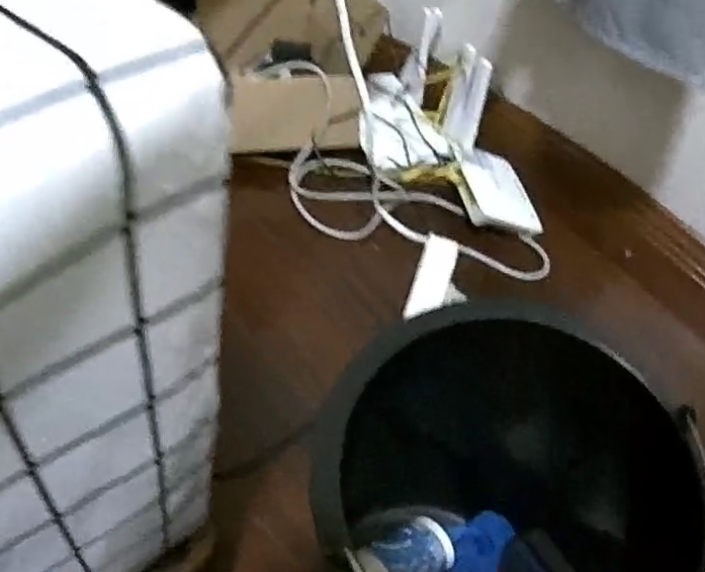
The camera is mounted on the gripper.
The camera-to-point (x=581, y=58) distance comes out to 81.4 cm.
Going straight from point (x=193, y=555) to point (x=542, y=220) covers 67.3 cm.
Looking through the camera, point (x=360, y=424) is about 36.0 cm away.
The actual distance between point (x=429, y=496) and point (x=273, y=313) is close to 26.1 cm.
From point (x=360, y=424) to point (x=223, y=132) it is 24.5 cm.
